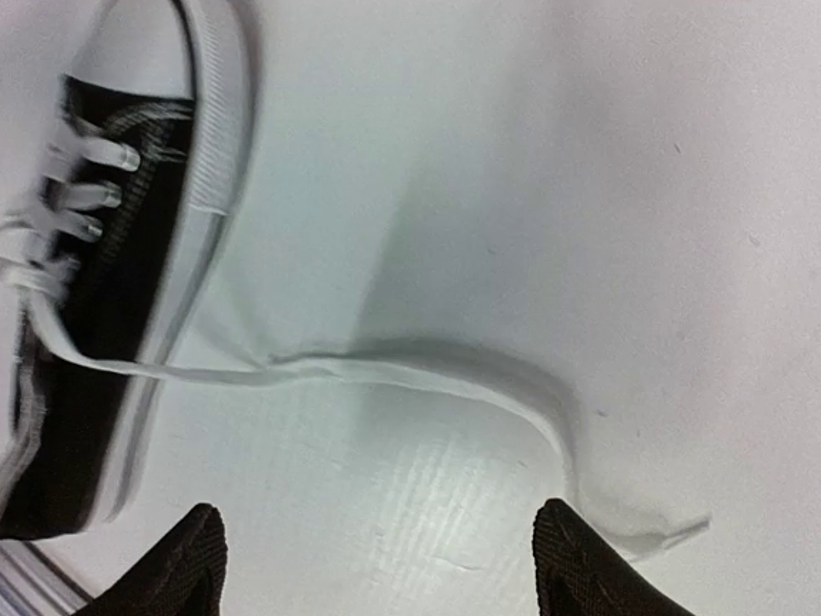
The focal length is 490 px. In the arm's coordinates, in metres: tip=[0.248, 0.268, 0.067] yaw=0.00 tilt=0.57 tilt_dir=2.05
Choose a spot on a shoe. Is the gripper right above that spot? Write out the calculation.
Shoe: pixel (126, 214)
Where the gripper would land: (443, 437)
Gap right in the picture ≈ -0.107 m
Gap up in the picture ≈ 0.077 m
Picture right, in the arm's axes = (cos(yaw), sin(yaw)) = (cos(0.00), sin(0.00)) = (1.000, 0.000)
Picture up, in the arm's axes = (-sin(yaw), cos(yaw)) = (0.000, 1.000)
Move = gap right × picture right + gap up × picture up = -0.107 × (1.000, 0.000) + 0.077 × (0.000, 1.000) = (-0.107, 0.077) m
Target = tip + move = (0.248, 0.268) + (-0.107, 0.077) = (0.141, 0.345) m
Length of the move = √((-0.107)² + 0.077²) = 0.132 m
Lined up (within 0.02 m)? 0.132 ≥ 0.02, so no
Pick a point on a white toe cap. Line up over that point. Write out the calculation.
White toe cap: pixel (136, 53)
Where the gripper would land: (443, 437)
Gap right in the picture ≈ -0.101 m
Gap up in the picture ≈ 0.136 m
Picture right, in the arm's axes = (cos(yaw), sin(yaw)) = (cos(0.00), sin(0.00)) = (1.000, 0.000)
Picture up, in the arm's axes = (-sin(yaw), cos(yaw)) = (0.000, 1.000)
Move = gap right × picture right + gap up × picture up = -0.101 × (1.000, 0.000) + 0.136 × (0.000, 1.000) = (-0.101, 0.136) m
Target = tip + move = (0.248, 0.268) + (-0.101, 0.136) = (0.147, 0.404) m
Length of the move = √((-0.101)² + 0.136²) = 0.169 m
Lined up before the move (within 0.02 m)? 0.169 ≥ 0.02, so no
